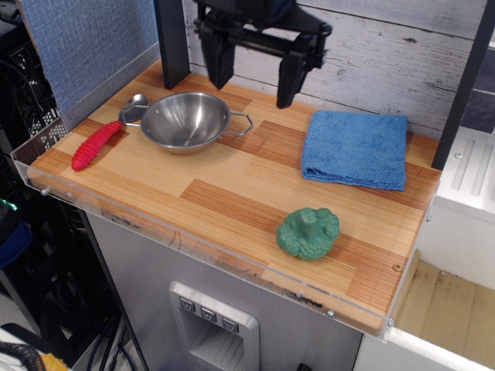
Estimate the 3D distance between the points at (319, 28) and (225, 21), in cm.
7.6
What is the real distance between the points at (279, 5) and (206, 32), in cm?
5.5
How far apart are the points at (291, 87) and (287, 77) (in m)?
0.009
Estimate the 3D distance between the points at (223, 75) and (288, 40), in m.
0.06
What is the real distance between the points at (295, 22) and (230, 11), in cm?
4.5
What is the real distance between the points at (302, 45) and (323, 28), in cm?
1.8
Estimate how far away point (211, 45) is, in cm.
34.1
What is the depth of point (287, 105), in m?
0.35
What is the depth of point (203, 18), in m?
0.34
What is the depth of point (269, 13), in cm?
30.6
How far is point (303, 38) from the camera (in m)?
0.32
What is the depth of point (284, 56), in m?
0.32
